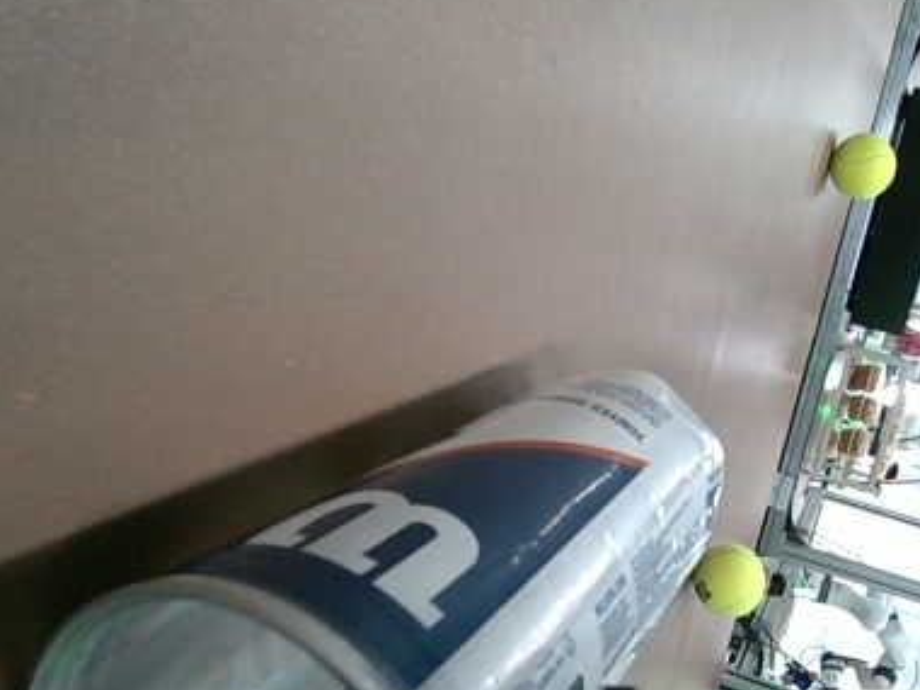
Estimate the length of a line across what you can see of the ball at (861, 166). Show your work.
Actual span ≈ 6.4 cm
Edges: (861, 134), (861, 197)
Span in the image = 197 - 134 = 63 px
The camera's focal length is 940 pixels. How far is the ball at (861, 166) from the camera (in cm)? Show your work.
Depth = focal length * actual span / span in the image = 940 * 6.4 / 63 = 95.5 cm
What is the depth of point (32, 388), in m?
0.130
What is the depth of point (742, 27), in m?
0.472
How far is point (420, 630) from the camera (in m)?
0.143
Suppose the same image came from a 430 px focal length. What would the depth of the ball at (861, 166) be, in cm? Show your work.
Depth = focal length * actual span / span in the image = 430 * 6.4 / 63 = 43.7 cm
